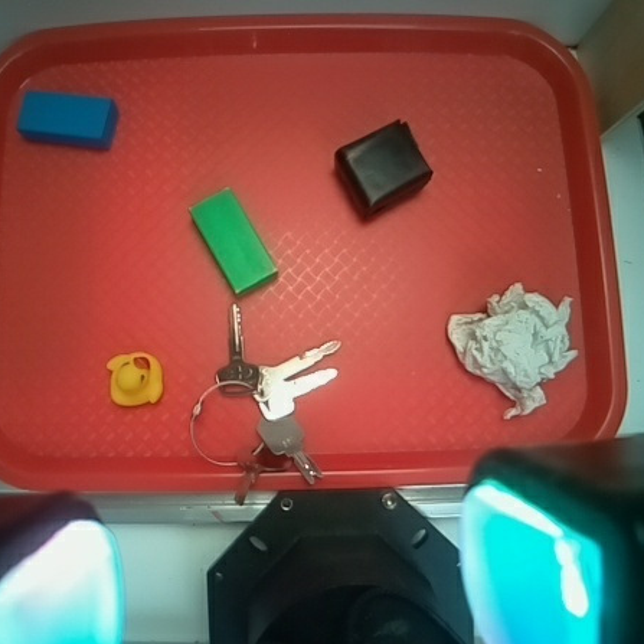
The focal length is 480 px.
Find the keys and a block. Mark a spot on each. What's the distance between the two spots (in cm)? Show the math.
Keys: at (268, 392), depth ≈ 29.0 cm
Block: at (66, 120), depth ≈ 29.9 cm
Difference in the image plane ≈ 22.0 cm
Depth difference = 29.9 − 29.0 = 0.9 cm
Straight-line distance = √(difference in the image plane² + depth difference²) = √(22.0² + 0.9²) = 22.0 cm
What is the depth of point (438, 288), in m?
0.302
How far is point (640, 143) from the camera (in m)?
0.317
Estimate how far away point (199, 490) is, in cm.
28.1
